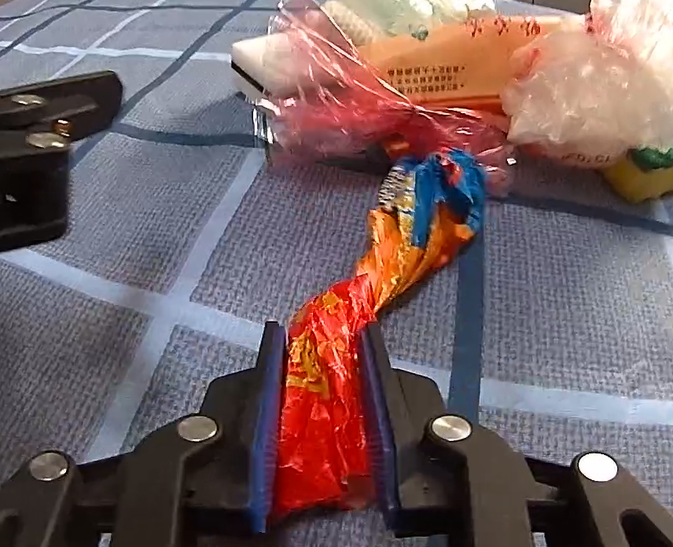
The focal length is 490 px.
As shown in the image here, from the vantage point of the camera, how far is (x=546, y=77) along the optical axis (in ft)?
0.595

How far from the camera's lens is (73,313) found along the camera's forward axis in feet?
0.545

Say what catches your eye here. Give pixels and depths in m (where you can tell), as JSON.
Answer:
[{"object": "clear plastic bag", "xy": [606, 78]}, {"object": "orange packet", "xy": [457, 70], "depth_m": 0.211}, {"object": "checked tablecloth", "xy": [630, 330], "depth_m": 0.163}, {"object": "yellow-green sponge", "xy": [662, 166], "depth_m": 0.195}]

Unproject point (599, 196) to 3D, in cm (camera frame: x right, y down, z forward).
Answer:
(13.3, -3.6, 21.8)

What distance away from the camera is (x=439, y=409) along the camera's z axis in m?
0.092

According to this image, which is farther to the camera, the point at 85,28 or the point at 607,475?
the point at 85,28

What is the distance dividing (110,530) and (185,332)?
3.93 inches

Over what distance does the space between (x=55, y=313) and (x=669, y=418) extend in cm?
22.8

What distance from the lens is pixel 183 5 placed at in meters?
0.405

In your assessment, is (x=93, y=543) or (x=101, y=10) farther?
(x=101, y=10)

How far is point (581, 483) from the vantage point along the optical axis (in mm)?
66

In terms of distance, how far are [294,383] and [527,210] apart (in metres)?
0.147

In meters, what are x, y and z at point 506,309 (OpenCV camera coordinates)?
(0.063, 0.014, 0.174)

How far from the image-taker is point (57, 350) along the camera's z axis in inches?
6.09

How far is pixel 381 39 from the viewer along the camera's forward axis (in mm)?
214

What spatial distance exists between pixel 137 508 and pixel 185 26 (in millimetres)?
401

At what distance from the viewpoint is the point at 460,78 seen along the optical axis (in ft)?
0.702

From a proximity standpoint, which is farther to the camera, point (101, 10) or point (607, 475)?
point (101, 10)
